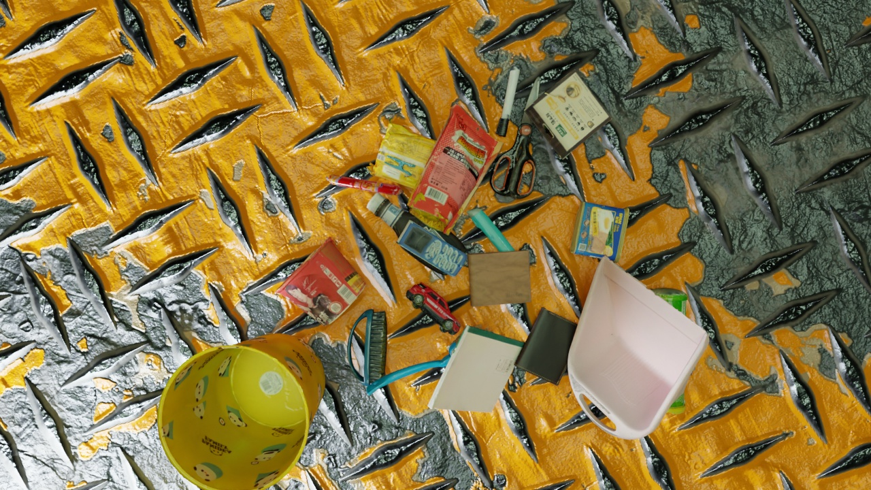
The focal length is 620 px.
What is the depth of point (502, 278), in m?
1.148
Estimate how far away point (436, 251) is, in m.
1.104
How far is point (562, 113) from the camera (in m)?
1.099
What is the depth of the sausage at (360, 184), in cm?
114.8
